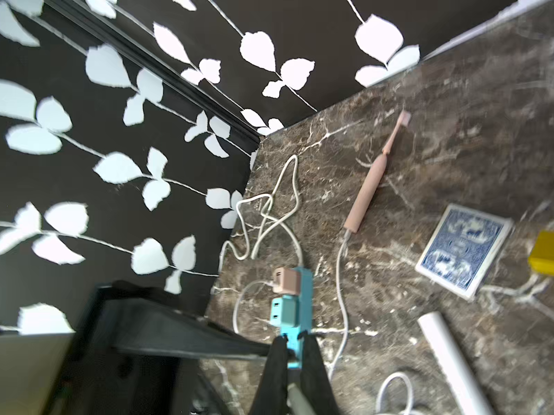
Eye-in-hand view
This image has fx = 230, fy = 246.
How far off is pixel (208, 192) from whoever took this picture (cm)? about 81.6 centimetres
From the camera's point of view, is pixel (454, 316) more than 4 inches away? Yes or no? yes
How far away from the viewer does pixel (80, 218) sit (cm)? about 61.8 centimetres
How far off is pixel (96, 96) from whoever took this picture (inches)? about 25.6 inches
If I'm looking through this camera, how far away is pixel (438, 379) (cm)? about 24.8 centimetres
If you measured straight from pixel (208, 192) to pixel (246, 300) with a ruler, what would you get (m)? about 0.381 metres
